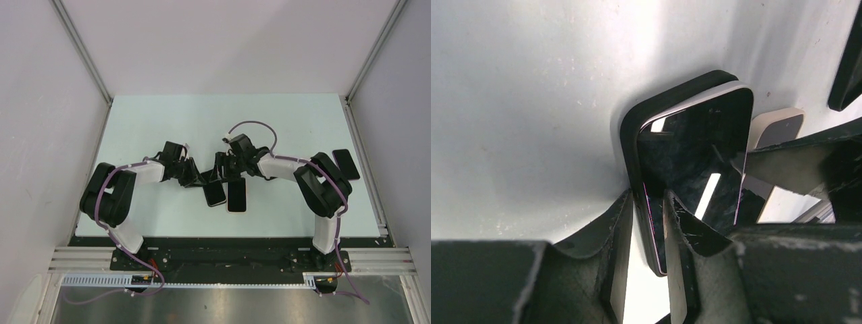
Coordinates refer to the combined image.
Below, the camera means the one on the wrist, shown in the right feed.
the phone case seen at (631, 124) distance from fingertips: 4.7 centimeters.
